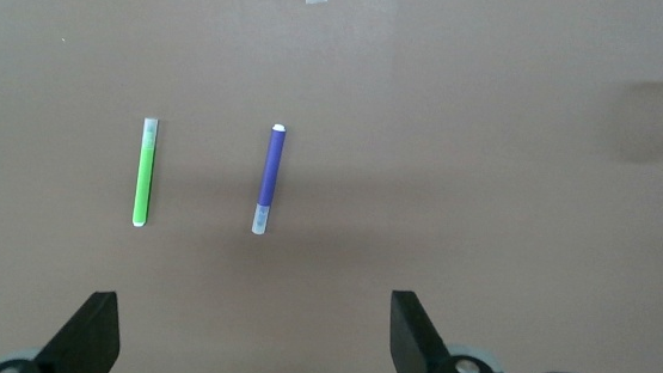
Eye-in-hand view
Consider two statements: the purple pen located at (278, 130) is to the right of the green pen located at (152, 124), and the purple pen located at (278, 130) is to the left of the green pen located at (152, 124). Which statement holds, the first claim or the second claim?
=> the first claim
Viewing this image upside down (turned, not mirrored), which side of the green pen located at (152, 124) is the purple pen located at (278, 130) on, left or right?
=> left
